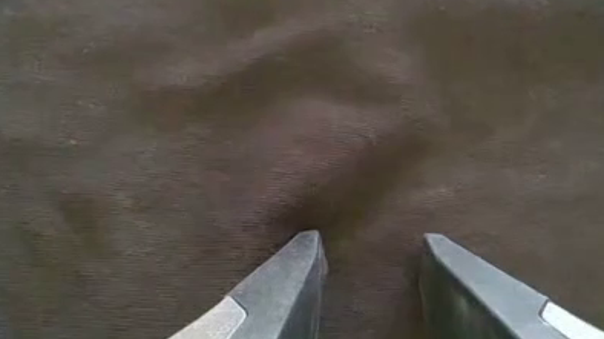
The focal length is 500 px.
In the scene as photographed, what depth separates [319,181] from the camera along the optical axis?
0.377 ft

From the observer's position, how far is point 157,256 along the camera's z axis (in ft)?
0.365

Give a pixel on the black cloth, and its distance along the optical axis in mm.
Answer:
[334, 220], 115 mm

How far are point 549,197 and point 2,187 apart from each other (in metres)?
0.131

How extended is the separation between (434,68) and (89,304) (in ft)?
0.331

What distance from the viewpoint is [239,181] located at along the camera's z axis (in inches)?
4.61

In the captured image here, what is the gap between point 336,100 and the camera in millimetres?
125

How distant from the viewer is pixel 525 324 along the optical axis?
65 millimetres

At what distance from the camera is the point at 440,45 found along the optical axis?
0.435 feet

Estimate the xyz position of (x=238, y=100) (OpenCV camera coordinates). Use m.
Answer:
(-0.016, -0.017, 0.124)

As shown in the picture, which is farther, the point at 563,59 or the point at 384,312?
the point at 563,59

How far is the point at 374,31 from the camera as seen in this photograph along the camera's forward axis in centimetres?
13.0

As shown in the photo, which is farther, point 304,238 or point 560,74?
point 560,74

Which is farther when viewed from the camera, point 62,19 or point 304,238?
point 62,19

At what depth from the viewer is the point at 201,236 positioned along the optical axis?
4.45 inches

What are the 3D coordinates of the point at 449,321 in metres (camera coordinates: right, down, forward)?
(0.025, 0.026, 0.084)

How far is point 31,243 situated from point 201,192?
3.9cm

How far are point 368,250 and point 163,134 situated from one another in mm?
56
